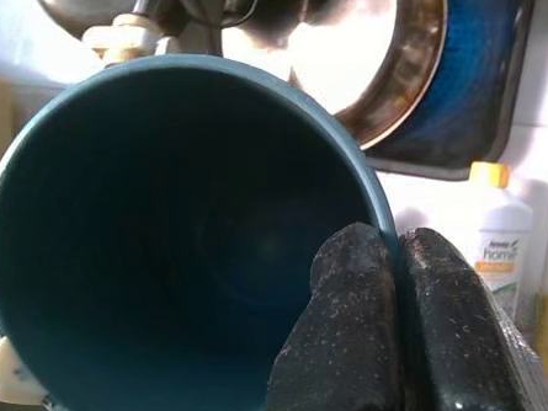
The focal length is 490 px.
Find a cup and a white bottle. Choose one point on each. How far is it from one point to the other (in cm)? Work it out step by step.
Cup: at (164, 204), depth ≈ 16.4 cm
White bottle: at (491, 238), depth ≈ 48.9 cm
Gap in the image plane ≈ 20.7 cm
Depth gap = 48.9 - 16.4 = 32.5 cm
Total distance = sqrt(gap in the image plane^2 + depth gap^2) = sqrt(20.7^2 + 32.5^2) = 38.5 cm
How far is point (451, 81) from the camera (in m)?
0.52
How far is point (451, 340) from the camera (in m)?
0.06
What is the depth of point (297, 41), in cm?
52.5
